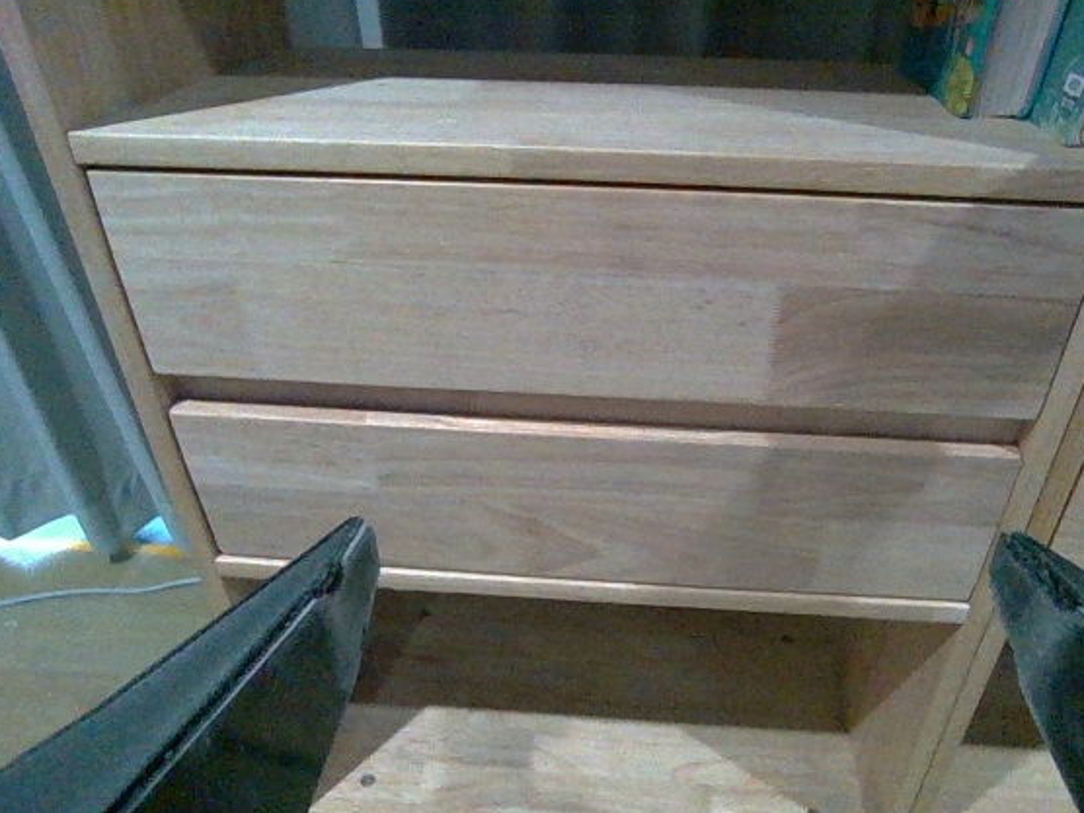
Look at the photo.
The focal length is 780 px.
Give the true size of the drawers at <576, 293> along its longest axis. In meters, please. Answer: 0.544 meters
